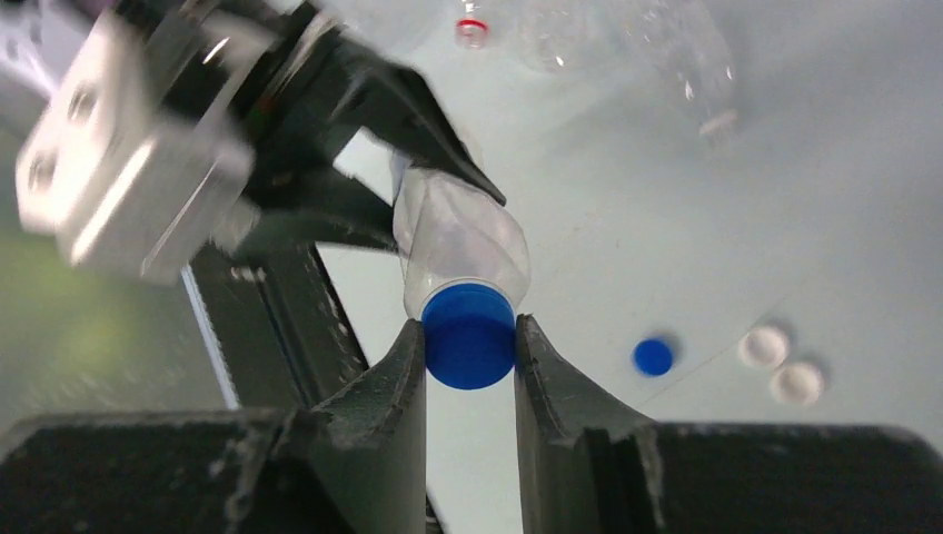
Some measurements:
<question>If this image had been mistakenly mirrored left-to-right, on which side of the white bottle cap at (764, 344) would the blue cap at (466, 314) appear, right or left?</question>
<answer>right</answer>
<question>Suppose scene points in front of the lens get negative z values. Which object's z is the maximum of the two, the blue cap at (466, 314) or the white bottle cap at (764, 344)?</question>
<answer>the blue cap</answer>
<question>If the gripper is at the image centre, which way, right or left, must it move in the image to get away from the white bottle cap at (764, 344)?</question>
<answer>left</answer>
